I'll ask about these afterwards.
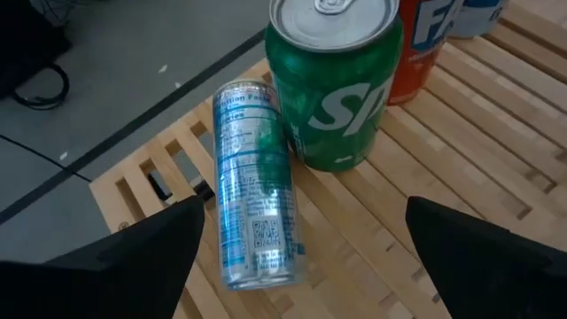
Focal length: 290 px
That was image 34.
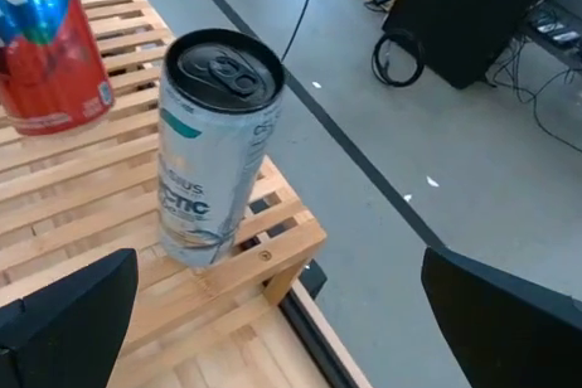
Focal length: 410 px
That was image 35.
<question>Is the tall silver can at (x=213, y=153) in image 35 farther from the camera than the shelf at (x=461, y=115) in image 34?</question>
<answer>No</answer>
